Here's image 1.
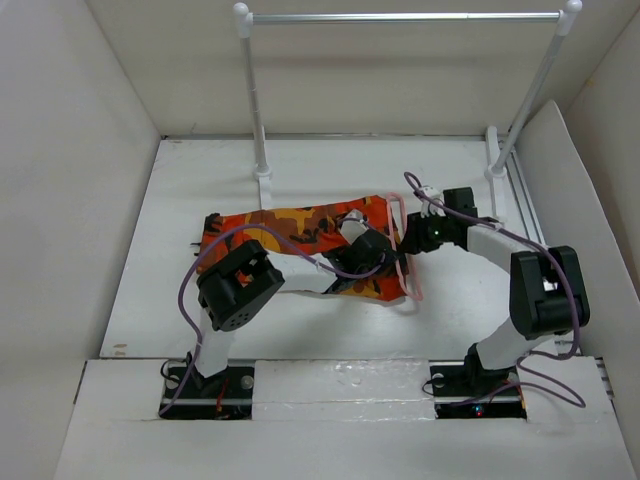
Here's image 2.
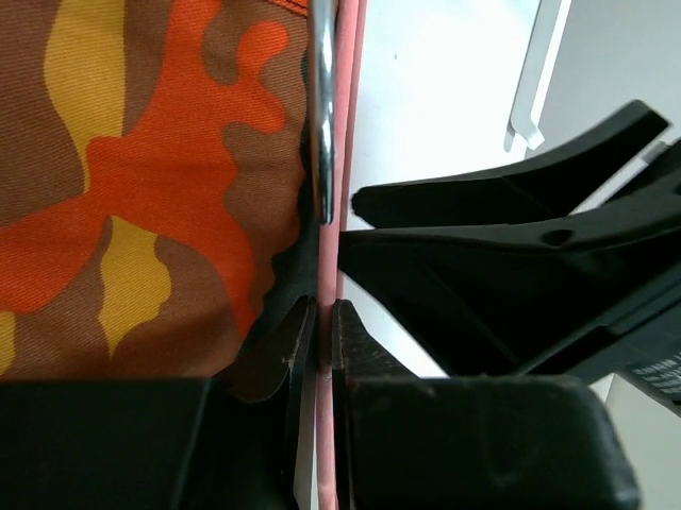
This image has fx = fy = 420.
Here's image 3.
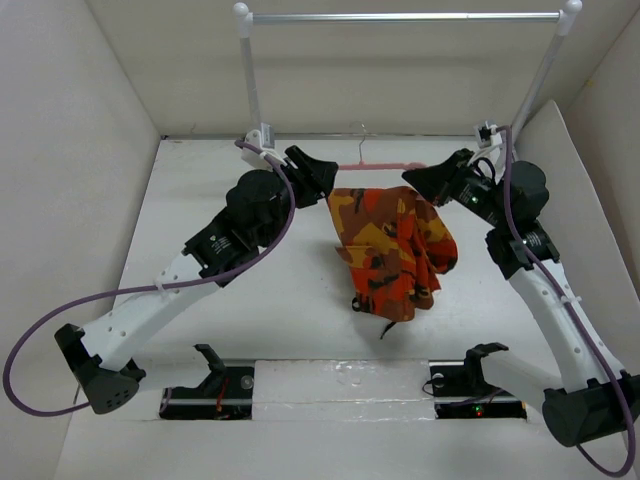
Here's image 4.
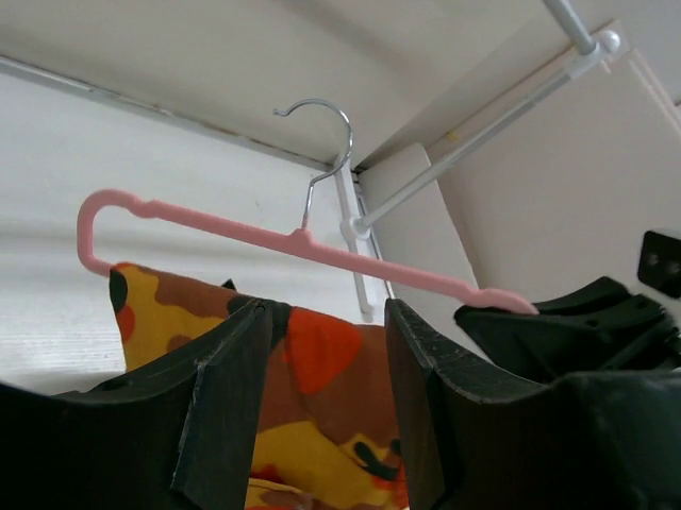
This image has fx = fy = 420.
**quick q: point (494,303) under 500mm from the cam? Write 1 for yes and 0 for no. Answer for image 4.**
1

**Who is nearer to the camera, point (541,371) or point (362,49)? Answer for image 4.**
From the camera's viewpoint, the closer of point (541,371) and point (362,49) is point (541,371).

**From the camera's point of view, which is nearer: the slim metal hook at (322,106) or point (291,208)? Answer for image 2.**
Between the slim metal hook at (322,106) and point (291,208), the one closer to the camera is the slim metal hook at (322,106).

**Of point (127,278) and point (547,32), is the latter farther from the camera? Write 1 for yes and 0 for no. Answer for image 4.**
1

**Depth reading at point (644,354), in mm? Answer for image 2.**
From the lens, point (644,354) is about 130mm away.

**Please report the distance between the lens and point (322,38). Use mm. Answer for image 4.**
The range from the camera to point (322,38) is 624mm.

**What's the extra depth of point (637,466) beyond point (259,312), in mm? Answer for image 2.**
Behind point (259,312), at a greater camera distance, sits point (637,466), by 364mm.

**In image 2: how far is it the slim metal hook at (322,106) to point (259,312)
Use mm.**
The 3D distance between the slim metal hook at (322,106) and point (259,312) comes to 78mm.

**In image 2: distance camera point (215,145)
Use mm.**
The range from the camera to point (215,145) is 120mm.

